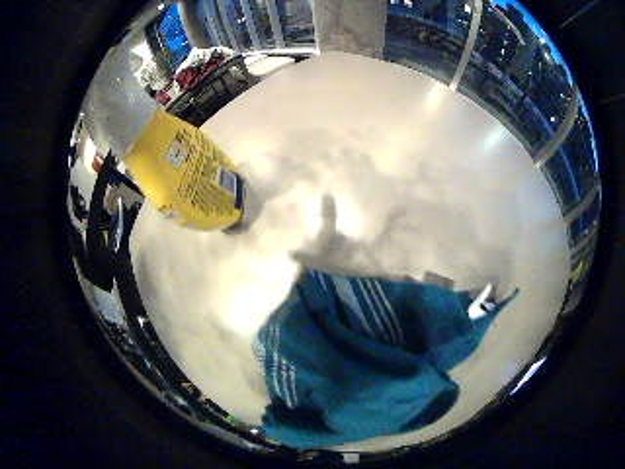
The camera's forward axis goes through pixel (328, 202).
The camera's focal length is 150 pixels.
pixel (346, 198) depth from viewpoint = 174 mm
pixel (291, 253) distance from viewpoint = 150 mm
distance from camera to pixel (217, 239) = 156 mm
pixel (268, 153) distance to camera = 209 mm
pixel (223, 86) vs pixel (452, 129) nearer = pixel (452, 129)
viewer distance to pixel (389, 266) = 140 mm
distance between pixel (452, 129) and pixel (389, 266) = 282 mm
